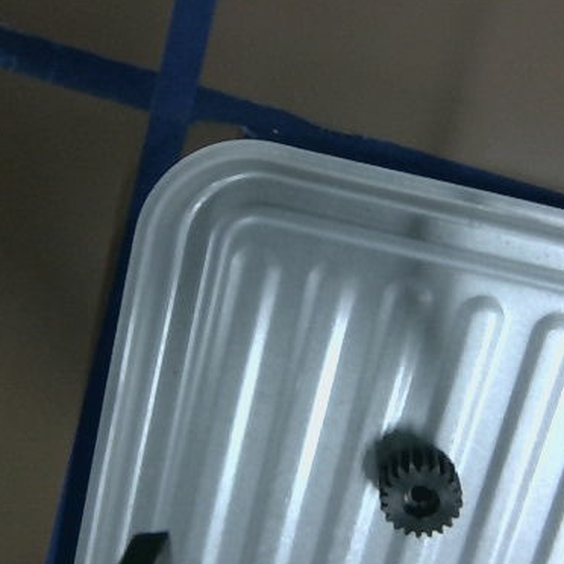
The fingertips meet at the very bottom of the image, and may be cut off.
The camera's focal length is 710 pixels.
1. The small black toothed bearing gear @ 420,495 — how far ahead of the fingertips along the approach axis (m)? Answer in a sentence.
Looking down the gripper's axis, the fingertips are behind the small black toothed bearing gear @ 420,495 by 0.027 m.
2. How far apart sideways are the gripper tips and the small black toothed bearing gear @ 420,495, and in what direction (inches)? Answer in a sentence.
The side offset from the fingertips to the small black toothed bearing gear @ 420,495 works out to 0.6 in right.
